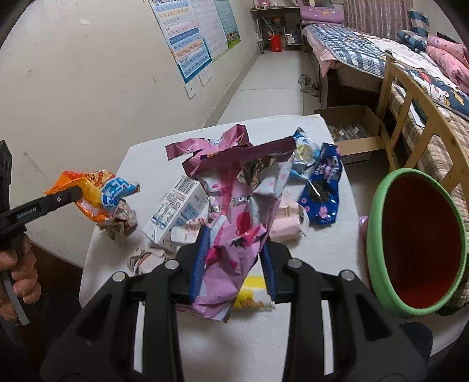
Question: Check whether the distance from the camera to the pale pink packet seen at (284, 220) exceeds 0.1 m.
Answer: yes

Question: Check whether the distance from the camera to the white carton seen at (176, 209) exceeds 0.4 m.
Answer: no

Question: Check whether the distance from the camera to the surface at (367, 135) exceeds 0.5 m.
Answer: yes

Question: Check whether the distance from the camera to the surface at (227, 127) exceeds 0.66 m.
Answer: no

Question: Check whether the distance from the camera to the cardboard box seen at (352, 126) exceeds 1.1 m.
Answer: no

